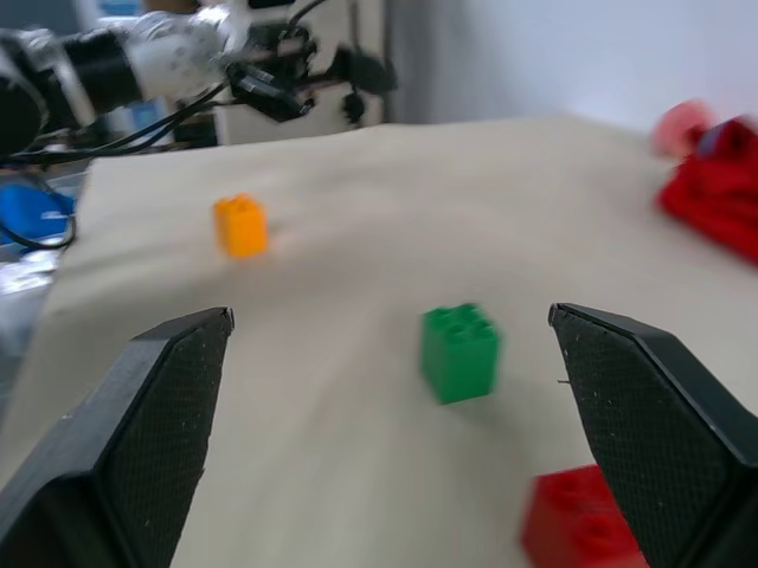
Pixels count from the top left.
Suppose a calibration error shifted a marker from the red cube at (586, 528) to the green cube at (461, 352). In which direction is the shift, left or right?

Left

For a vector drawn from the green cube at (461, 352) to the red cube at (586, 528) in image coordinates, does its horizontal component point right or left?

Right

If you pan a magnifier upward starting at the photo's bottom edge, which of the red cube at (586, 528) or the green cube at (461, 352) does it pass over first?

The red cube

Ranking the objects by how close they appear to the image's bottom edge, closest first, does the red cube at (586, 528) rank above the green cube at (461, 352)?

Yes

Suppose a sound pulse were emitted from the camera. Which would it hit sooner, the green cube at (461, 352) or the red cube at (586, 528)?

The red cube

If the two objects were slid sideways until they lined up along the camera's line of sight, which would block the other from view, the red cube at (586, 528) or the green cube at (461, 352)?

The red cube

